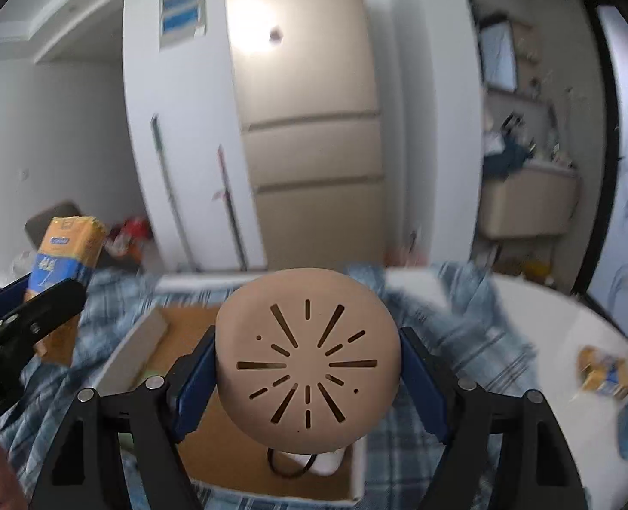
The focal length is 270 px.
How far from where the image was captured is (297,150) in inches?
36.37

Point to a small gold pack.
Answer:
(606,372)

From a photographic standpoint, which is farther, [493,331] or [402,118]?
[402,118]

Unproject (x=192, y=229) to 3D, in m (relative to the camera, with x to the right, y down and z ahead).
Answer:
(-0.811, -0.175, 1.630)

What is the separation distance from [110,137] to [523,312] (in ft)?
11.963

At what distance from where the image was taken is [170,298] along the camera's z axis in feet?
1.151

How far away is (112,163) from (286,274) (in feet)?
11.270

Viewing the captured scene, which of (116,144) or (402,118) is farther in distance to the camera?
(116,144)

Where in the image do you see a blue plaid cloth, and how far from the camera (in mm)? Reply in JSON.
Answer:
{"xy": [451, 351], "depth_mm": 190}

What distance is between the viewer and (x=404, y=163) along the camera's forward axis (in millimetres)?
1412

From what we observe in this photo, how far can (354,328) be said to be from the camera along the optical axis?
3.94 inches

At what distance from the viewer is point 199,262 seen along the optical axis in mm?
1756

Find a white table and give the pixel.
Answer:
(537, 316)

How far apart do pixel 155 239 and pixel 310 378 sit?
3.050 metres

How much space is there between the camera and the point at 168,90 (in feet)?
3.901

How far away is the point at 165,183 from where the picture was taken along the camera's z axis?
1461 mm

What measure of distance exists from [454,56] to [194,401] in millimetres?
1276

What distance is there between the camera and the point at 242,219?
5.224 feet

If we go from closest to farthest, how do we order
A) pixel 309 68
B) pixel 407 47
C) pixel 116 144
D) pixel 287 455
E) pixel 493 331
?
pixel 287 455
pixel 493 331
pixel 309 68
pixel 407 47
pixel 116 144

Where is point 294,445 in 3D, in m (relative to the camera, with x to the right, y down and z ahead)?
(-0.007, 0.076, 0.085)
